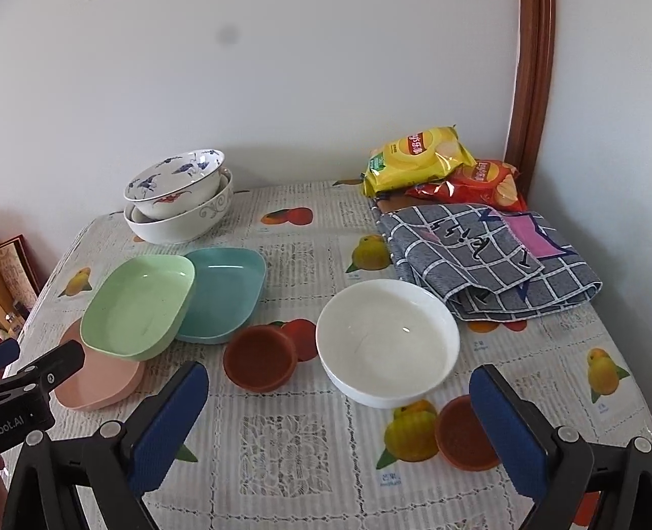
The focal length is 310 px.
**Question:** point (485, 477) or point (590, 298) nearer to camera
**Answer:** That would be point (485, 477).

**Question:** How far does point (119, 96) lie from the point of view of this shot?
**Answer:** 44.0 centimetres.

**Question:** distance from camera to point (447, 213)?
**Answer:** The camera is 39.9 centimetres from point (447, 213).

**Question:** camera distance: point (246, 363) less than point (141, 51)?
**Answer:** Yes

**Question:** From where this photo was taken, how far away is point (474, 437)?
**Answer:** Depth: 20.7 centimetres.

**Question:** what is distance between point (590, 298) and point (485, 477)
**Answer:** Around 26.3 centimetres.

